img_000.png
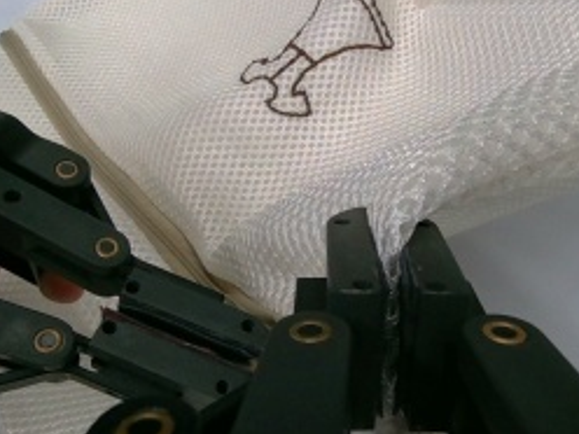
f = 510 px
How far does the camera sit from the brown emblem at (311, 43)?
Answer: 0.247 m.
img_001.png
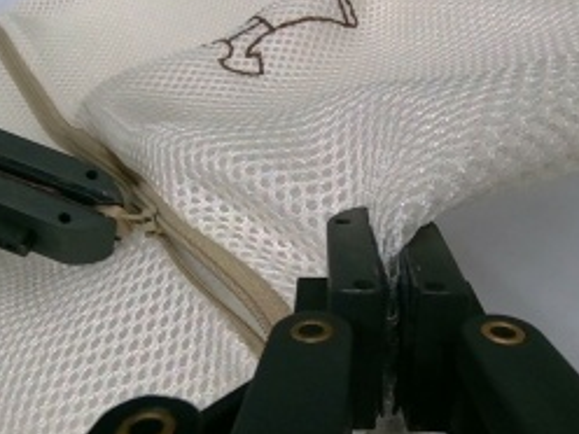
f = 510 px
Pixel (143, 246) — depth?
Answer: 0.141 m.
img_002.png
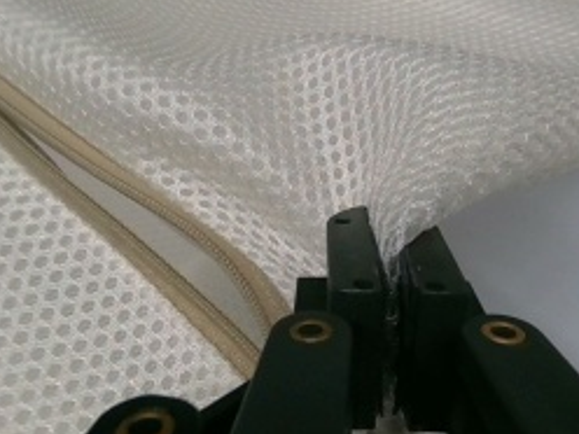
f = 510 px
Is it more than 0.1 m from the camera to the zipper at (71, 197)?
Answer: Yes.
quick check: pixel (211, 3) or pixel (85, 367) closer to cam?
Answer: Pixel (85, 367).
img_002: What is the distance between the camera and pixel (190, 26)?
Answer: 0.212 m.
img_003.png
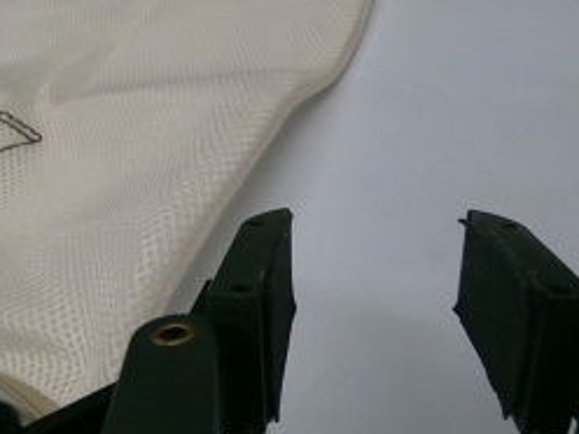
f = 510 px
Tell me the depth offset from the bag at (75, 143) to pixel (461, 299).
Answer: -0.198 m.
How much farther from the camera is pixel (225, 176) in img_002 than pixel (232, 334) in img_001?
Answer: 0.020 m.
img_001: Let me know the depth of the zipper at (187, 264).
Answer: 0.133 m.
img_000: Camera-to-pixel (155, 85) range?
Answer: 0.275 m.
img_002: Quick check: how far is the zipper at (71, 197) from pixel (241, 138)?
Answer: 0.055 m.
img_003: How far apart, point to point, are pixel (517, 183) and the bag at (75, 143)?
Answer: 0.241 m.
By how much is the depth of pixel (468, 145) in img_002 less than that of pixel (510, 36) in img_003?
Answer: 0.185 m.
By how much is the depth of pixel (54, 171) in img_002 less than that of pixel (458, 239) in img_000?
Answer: 0.033 m.
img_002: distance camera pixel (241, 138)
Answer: 0.136 m.
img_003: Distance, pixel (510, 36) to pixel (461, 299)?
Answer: 0.243 m.
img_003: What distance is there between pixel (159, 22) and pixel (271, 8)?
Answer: 0.087 m.
